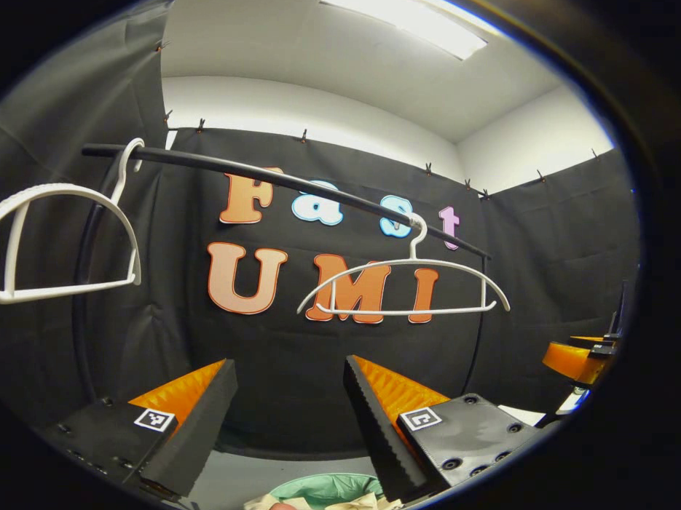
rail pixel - <290, 181>
